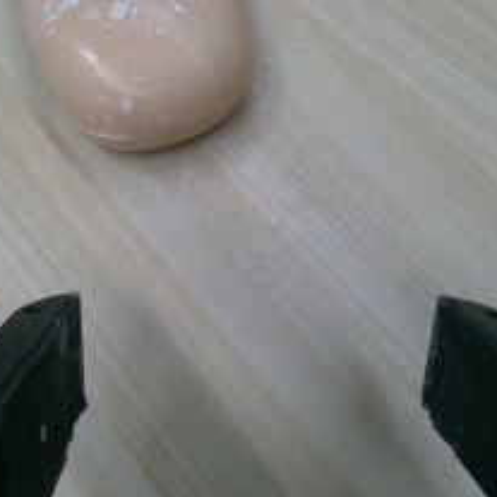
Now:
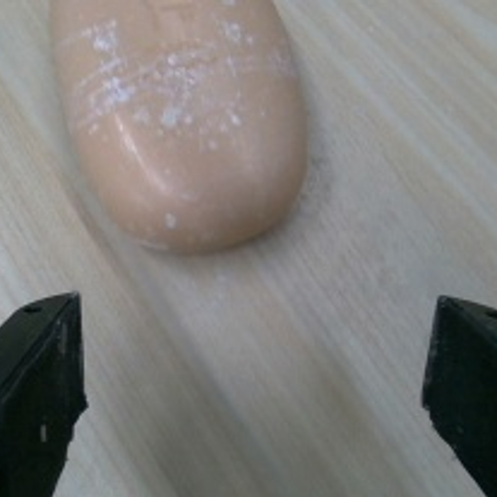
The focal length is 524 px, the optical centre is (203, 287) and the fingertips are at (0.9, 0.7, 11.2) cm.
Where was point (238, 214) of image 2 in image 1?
[190, 95]
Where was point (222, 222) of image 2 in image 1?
[175, 102]
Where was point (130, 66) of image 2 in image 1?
out of view
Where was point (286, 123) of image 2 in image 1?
[227, 11]
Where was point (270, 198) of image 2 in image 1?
[218, 78]
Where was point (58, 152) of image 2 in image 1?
[24, 84]
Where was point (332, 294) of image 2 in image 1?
[293, 178]
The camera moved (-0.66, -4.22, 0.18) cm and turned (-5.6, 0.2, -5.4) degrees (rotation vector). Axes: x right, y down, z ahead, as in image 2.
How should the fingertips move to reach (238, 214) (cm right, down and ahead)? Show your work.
In image 1: (190, 95)
Lens distortion: small
Corrected for the turn = (190, 95) rotated by (5.6, -0.2, 5.4) degrees = (209, 34)
Parallax in y = 34 - 214 = -180 px
Pixels from centre = 34 - 287 = -253 px
Depth = (focal length · move down - pixels from centre · move ahead) / parallax = (524 · (-4.22) - (-253) · 0.18) / (-180) = (-2211.28 - (-45.54)) / (-180) = -2165.74 / (-180) = 12.0 cm
Right of the camera = (x - centre x) · depth / focal length = (238 - 203) · 12.0 / 524 = 0.8 cm
Down from the camera = (y - centre y) · depth / focal length = (214 - 287) · 12.0 / 524 = -1.7 cm
From the fingertips = (right, down, depth) - fingertips = (0.8, -1.7, 12.0) - (0.9, 0.7, 11.2) = (-0.1, -2.4, 0.8) cm
If I closed now, would that point be between the fingertips? no
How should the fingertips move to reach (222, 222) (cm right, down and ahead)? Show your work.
In image 1: (175, 102)
Lens distortion: small
Corrected for the turn = (175, 102) rotated by (5.6, -0.2, 5.4) degrees = (193, 40)
Parallax in y = 40 - 222 = -182 px
Pixels from centre = 40 - 287 = -247 px
Depth = (focal length · move down - pixels from centre · move ahead) / parallax = (524 · (-4.22) - (-247) · 0.18) / (-182) = (-2211.28 - (-44.46)) / (-182) = -2166.82 / (-182) = 11.9 cm
Right of the camera = (x - centre x) · depth / focal length = (222 - 203) · 11.9 / 524 = 0.4 cm
Down from the camera = (y - centre y) · depth / focal length = (222 - 287) · 11.9 / 524 = -1.5 cm
From the fingertips = (right, down, depth) - fingertips = (0.4, -1.5, 11.9) - (0.9, 0.7, 11.2) = (-0.5, -2.2, 0.7) cm
If I closed now, would that point be between the fingertips? no
